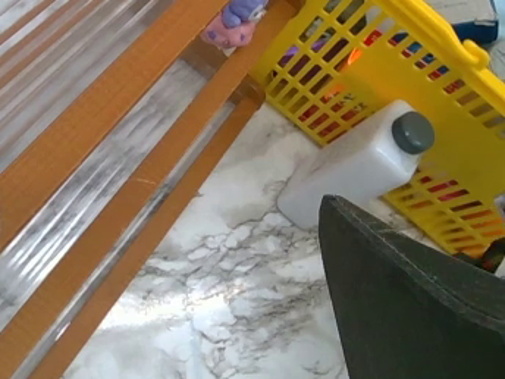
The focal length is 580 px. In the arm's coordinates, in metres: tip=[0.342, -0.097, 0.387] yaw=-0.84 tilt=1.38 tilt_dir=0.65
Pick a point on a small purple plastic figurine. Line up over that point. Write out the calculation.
Small purple plastic figurine: pixel (229, 30)
Going straight down, the gripper lands at: (26, 332)
Gap right in the picture ~ 0.121 m
Gap up in the picture ~ 0.223 m
Picture right, in the arm's axes = (cos(yaw), sin(yaw)) = (cos(-0.84), sin(-0.84)) = (0.667, -0.745)
Picture up, in the arm's axes = (-sin(yaw), cos(yaw)) = (0.745, 0.667)
Move = gap right * picture right + gap up * picture up = 0.121 * (0.667, -0.745) + 0.223 * (0.745, 0.667) = (0.247, 0.059) m
New position = tip + move = (0.342, -0.097) + (0.247, 0.059) = (0.589, -0.038) m
Distance to move = sqrt(0.247**2 + 0.059**2) = 0.254 m
Lined up already (within 0.02 m)? 0.254 >= 0.02, so no
